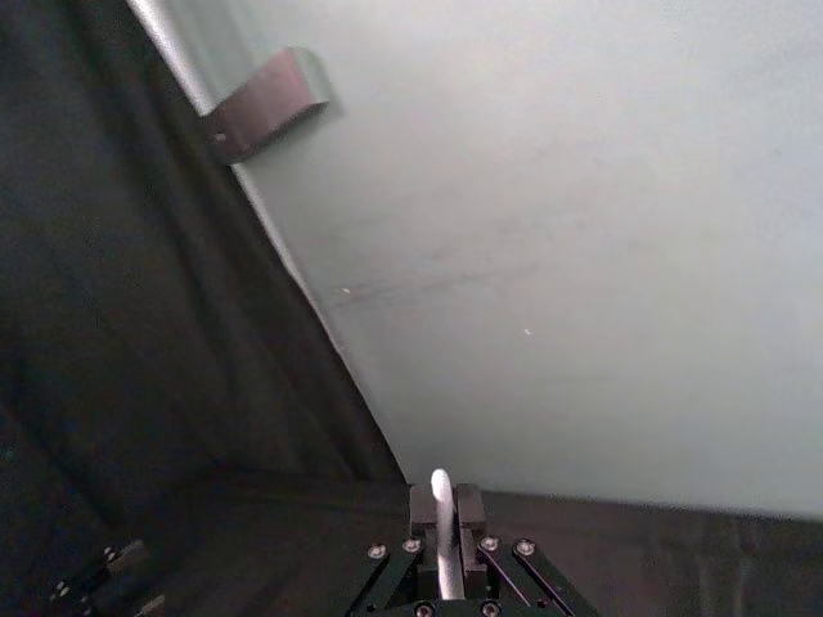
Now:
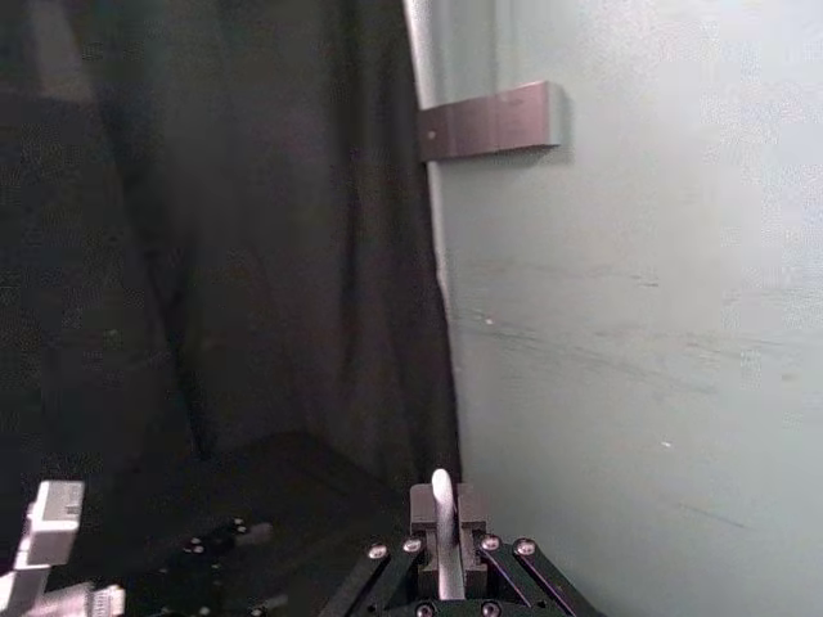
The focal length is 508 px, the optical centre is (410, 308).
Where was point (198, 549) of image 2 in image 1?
[63, 592]
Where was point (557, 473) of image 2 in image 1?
[459, 402]
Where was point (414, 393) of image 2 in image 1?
[309, 386]
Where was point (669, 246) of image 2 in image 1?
[448, 153]
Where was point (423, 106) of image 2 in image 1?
[203, 111]
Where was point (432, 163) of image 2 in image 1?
[236, 166]
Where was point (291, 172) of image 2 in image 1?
[94, 219]
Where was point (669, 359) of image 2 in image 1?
[493, 254]
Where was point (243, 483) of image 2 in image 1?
[156, 533]
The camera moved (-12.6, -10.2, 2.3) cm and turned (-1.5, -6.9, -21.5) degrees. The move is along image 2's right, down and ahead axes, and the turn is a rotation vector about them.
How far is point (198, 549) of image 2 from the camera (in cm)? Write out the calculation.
In image 1: (63, 592)
Lens distortion: small
With the camera's turn undone = (63, 592) rotated by (1.5, 6.9, 21.5) degrees = (80, 431)
Shift in x = 80 - 198 = -118 px
Pixels from centre = 80 - 410 = -330 px
Depth = (focal length * move right - pixels from centre * move ahead) / shift = (508 * (-12.6) - (-330) * 2.3) / (-118) = (-6400.8 - (-759)) / (-118) = -5641.8 / (-118) = 47.8 cm
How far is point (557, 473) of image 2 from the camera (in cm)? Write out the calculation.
In image 1: (459, 402)
Lens distortion: small
With the camera's turn undone = (459, 402) rotated by (1.5, 6.9, 21.5) degrees = (484, 413)
Shift in x = 484 - 557 = -73 px
Pixels from centre = 484 - 410 = 74 px
Depth = (focal length * move right - pixels from centre * move ahead) / shift = (508 * (-12.6) - 74 * 2.3) / (-73) = (-6400.8 - 170.2) / (-73) = -6571 / (-73) = 90.0 cm
